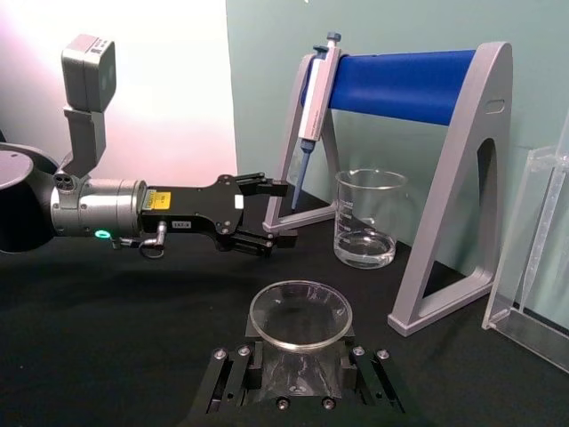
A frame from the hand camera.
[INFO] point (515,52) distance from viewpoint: 360 millimeters
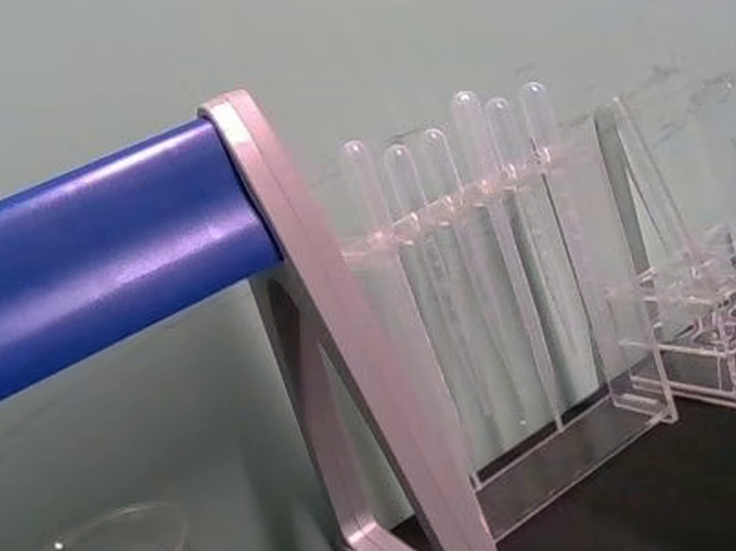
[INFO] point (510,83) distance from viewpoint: 580 millimeters
